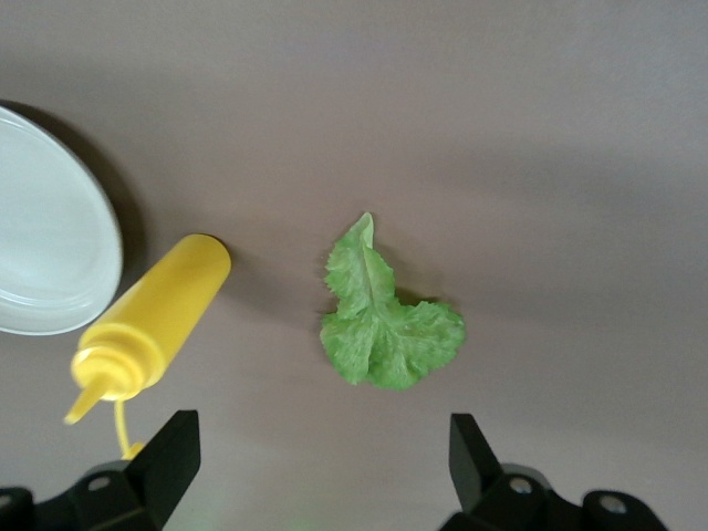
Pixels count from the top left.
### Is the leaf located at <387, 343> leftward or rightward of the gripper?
right

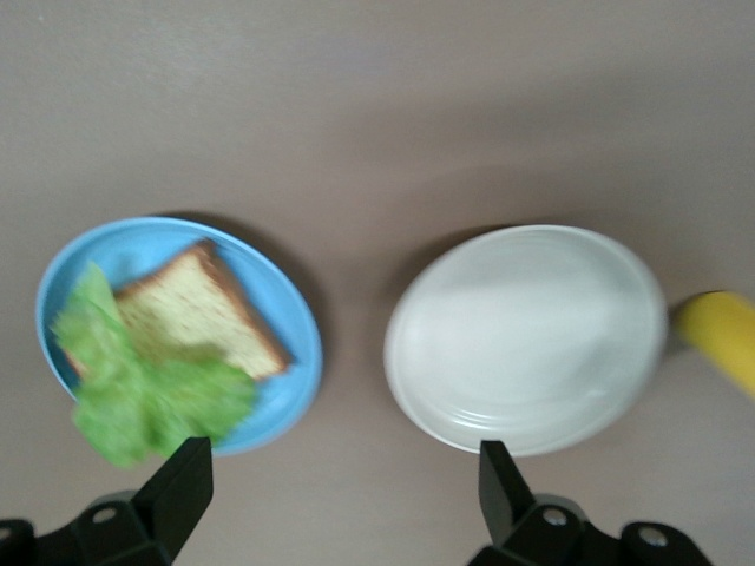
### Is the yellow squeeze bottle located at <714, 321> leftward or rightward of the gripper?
right

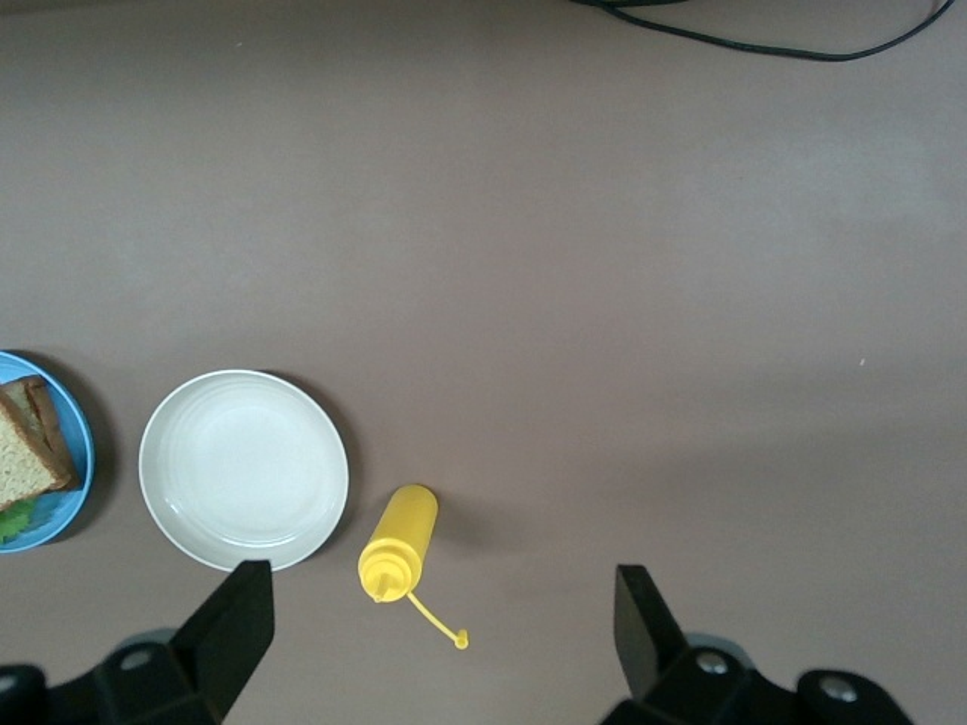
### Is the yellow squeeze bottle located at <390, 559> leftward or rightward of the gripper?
left

